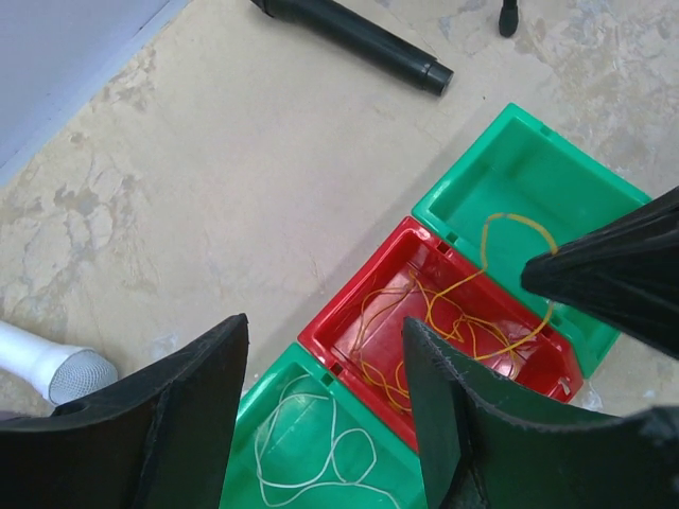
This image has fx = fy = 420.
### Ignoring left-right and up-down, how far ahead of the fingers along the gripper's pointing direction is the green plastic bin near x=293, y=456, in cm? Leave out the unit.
2

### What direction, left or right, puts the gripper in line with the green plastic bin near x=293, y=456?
left

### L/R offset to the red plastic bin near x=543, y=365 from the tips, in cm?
16 to the right

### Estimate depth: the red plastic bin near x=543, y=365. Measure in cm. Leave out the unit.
32

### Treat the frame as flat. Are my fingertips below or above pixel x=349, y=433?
above

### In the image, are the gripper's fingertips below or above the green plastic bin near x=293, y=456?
above

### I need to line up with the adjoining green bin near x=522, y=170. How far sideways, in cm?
16 to the right

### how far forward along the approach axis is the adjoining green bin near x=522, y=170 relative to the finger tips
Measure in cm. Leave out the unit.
22

